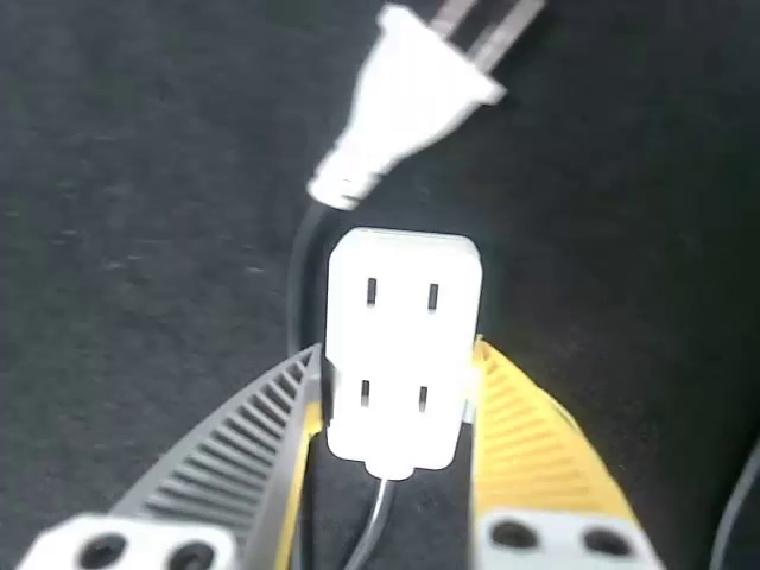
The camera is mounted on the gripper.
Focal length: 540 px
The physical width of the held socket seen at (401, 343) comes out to 3.0 cm.
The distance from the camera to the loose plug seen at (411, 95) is 10.0 cm.
